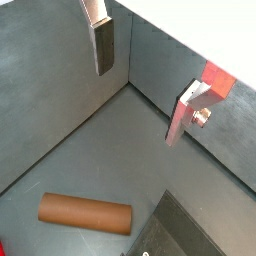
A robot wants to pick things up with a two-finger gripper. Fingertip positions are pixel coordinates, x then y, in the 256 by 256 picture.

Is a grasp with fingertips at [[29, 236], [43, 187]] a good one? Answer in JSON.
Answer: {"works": false, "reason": "slips"}

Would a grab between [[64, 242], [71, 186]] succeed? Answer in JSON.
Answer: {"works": true}

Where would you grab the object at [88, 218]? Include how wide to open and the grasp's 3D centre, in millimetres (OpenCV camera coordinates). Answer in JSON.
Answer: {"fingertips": [[81, 239], [90, 193]], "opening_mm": 56, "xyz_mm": [-65, 108, 262]}

